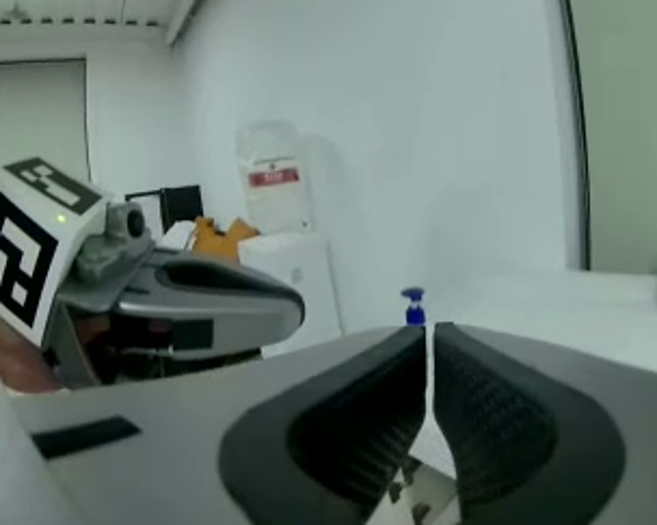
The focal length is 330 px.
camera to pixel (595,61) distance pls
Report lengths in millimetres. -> Estimated at 509 mm.
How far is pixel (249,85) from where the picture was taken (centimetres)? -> About 181.6 cm.
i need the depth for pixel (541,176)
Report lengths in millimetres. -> Somewhere near 624 mm.
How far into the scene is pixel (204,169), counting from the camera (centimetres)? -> Close to 306.2 cm.
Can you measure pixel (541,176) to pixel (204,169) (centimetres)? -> Close to 302.8 cm.
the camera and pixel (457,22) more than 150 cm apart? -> No.
